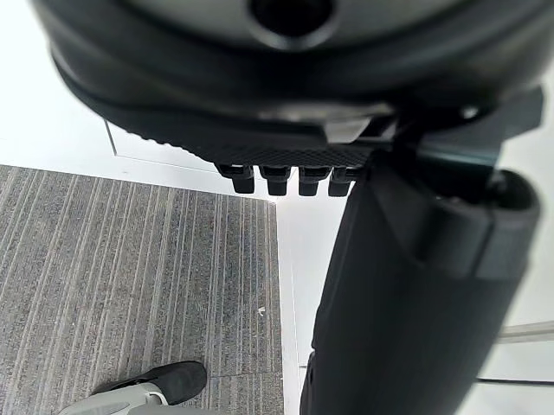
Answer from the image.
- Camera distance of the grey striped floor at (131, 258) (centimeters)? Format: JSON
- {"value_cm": 57.5}
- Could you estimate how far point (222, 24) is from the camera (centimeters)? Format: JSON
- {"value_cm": 4.2}
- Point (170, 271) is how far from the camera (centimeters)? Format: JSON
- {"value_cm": 59.4}
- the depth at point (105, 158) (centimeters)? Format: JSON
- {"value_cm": 56.2}
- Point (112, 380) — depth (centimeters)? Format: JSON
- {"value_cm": 48.7}
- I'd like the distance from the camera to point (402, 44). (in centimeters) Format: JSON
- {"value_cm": 4.2}
